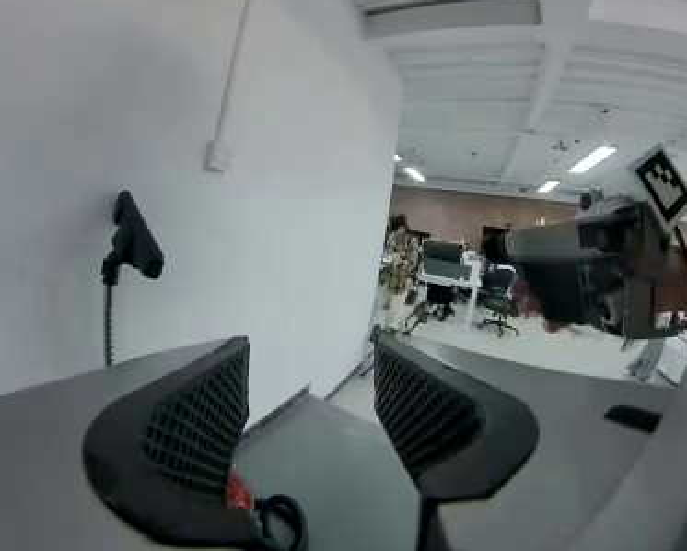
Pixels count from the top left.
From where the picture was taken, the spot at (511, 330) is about 4.38 metres away.
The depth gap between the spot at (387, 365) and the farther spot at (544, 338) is 3.98 metres.
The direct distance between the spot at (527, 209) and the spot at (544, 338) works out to 2.73 metres.
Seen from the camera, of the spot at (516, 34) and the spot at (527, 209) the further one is the spot at (527, 209).
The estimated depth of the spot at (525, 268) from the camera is 0.24 metres.
